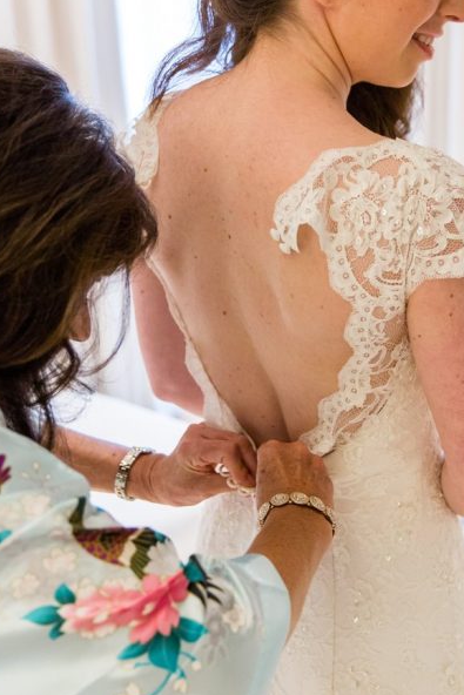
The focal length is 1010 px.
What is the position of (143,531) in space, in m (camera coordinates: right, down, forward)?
(-0.07, 0.15, 0.84)

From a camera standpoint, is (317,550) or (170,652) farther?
(317,550)

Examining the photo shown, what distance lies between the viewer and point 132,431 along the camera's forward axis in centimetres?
261

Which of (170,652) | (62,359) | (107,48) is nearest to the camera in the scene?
(170,652)

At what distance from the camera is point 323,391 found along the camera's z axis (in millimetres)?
1157

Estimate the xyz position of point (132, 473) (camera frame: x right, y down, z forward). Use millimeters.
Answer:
(-130, 164, 1346)

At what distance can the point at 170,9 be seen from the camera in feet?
10.8

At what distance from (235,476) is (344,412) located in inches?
7.1

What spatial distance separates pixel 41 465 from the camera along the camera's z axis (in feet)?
2.66

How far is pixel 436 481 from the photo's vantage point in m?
1.25

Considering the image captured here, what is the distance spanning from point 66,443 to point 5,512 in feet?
1.76

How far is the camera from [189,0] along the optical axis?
3.27m

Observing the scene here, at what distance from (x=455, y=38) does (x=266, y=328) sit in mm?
1800

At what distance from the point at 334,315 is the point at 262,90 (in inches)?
10.2

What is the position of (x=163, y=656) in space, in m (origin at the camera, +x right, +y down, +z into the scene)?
(-0.05, 0.24, 0.81)

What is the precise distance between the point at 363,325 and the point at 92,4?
2.54 meters

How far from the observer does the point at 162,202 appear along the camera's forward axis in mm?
1212

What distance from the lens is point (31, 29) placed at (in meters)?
3.05

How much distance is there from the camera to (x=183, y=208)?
46.5 inches

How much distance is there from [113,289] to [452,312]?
399 mm

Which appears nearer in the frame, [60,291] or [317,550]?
[60,291]

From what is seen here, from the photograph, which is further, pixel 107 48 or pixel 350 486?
pixel 107 48

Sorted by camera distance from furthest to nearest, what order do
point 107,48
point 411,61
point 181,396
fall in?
1. point 107,48
2. point 181,396
3. point 411,61
